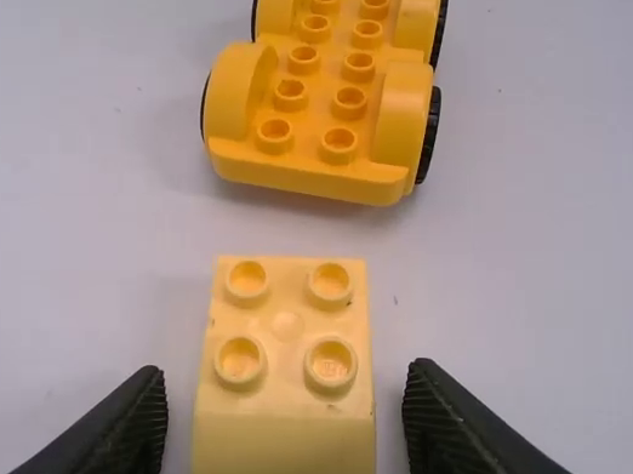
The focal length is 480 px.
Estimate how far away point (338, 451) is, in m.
0.084
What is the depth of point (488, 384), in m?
0.104
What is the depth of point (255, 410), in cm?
8.5
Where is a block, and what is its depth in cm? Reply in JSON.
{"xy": [285, 403], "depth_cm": 8.6}
